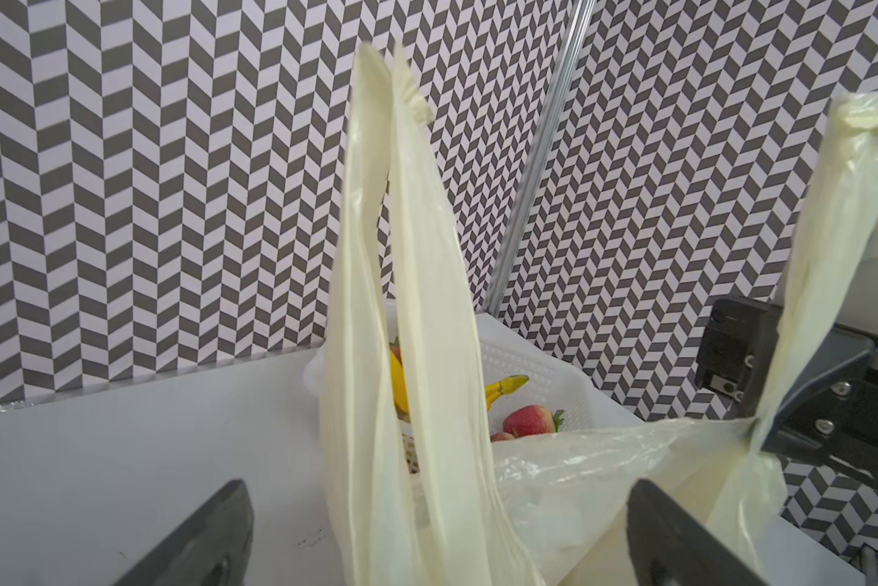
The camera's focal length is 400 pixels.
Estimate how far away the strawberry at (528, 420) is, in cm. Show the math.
Actual size ≈ 8.4 cm
Opposite edges: (503, 424), (562, 416)
Size in the image = sqrt((562 - 503)^2 + (424 - 416)^2) = 60 px
Distance = focal length * actual size / size in the image = 400 * 8.4 / 60 = 56.0 cm
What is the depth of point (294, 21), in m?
0.503
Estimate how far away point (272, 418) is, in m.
0.517
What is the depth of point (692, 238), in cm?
71.1
